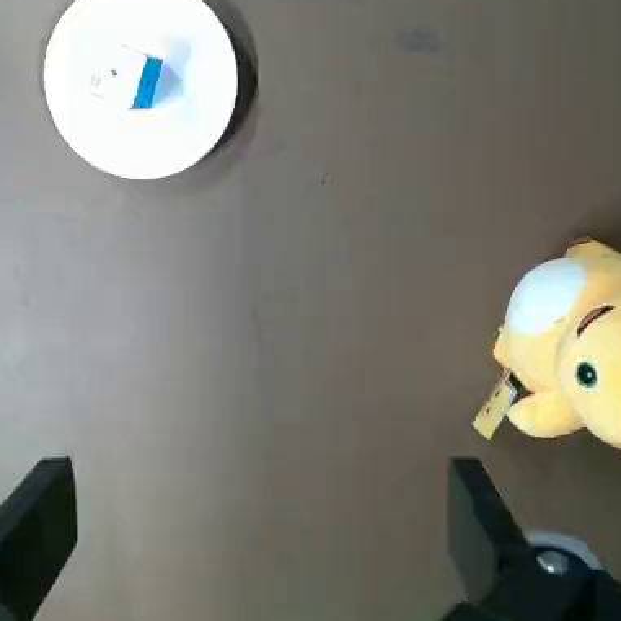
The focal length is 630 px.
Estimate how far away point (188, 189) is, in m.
0.614
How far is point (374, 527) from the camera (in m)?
0.651
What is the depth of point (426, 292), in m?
0.614
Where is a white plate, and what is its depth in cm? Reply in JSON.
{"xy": [154, 17], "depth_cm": 58.2}
